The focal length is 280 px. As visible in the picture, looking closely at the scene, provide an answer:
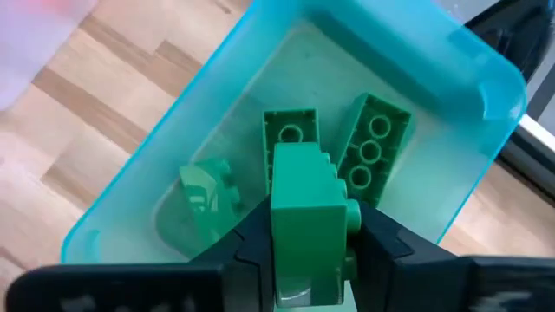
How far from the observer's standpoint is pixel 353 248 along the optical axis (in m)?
0.079

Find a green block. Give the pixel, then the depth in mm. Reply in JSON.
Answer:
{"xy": [303, 204], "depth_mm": 74}

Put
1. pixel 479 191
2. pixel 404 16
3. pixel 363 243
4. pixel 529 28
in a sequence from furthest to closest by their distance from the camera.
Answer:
pixel 479 191
pixel 529 28
pixel 404 16
pixel 363 243

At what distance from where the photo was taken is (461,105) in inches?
6.45

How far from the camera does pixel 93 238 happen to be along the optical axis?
119 millimetres

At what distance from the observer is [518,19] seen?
0.172 metres

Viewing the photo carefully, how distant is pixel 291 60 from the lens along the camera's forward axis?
7.16 inches

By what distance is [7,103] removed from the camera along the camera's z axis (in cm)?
16.5

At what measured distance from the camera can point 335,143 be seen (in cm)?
17.9

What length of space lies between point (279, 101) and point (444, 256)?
0.453 ft

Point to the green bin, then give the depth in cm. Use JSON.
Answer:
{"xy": [473, 74], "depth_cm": 14.2}

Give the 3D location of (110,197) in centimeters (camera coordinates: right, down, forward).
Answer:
(-7.0, 1.6, 11.3)

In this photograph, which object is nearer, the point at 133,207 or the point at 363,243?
the point at 363,243

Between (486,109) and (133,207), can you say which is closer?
(486,109)

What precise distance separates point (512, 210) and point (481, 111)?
0.335ft

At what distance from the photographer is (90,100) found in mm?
171

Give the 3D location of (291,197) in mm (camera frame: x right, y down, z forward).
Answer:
(2, 11, 78)

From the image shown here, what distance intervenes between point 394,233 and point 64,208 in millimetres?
187

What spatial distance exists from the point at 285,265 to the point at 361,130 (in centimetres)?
10.8
